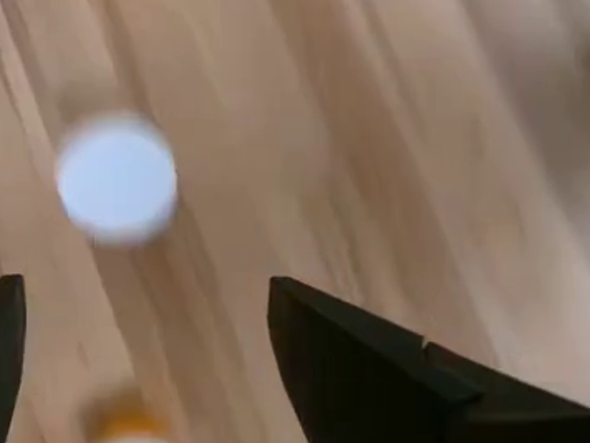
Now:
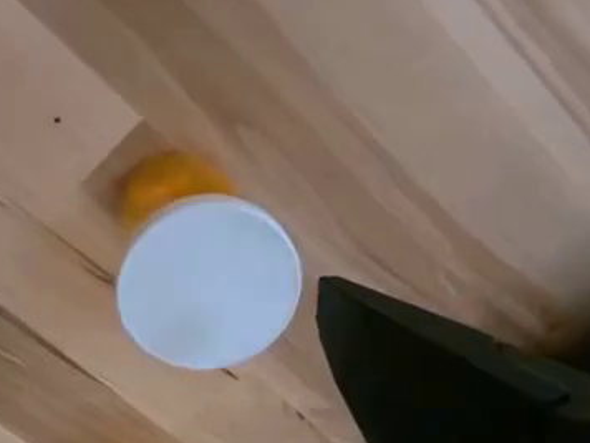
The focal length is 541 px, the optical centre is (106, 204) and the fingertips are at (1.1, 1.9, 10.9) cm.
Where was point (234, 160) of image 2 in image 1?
[179, 422]
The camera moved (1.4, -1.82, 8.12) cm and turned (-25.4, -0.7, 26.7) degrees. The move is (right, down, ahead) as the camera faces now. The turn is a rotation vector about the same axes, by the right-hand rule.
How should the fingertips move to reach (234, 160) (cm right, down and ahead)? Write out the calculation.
Same point in image 1: (179, 422)
Lens distortion: too large to triangulate
Depth ≈ 18.6 cm
Right of the camera = (x − centre x) × depth / focal length = (234 − 106) × 18.6 / 541 = 4.4 cm
Down from the camera = (y − centre y) × depth / focal length = (160 − 204) × 18.6 / 541 = -1.5 cm
Offset = (right, down, depth) − fingertips = (4.4, -1.5, 18.6) − (1.1, 1.9, 10.9) = (3.3, -3.4, 7.7) cm
Between the fingers? no
